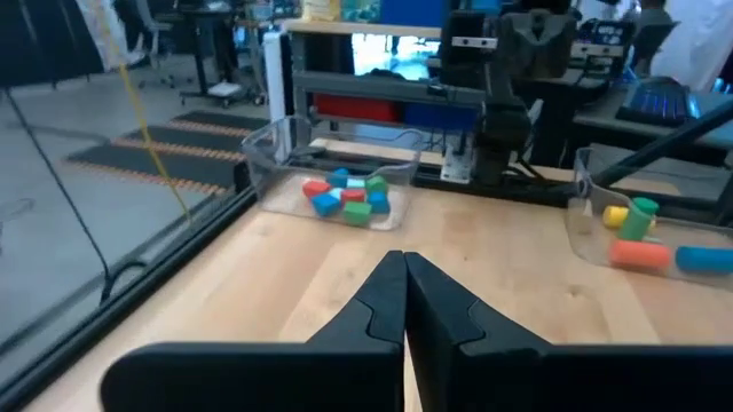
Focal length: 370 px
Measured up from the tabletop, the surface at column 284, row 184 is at 4.4 cm.
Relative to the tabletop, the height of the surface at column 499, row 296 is 0.0 cm.
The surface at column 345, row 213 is 1.9 cm above the tabletop.
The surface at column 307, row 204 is 1.7 cm above the tabletop.
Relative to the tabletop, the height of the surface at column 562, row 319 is 0.0 cm.
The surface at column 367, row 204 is 3.4 cm above the tabletop.
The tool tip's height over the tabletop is 23.0 cm.
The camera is 30.2 cm above the tabletop.
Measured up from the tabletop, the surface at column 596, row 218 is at 4.0 cm.
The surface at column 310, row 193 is 4.2 cm above the tabletop.
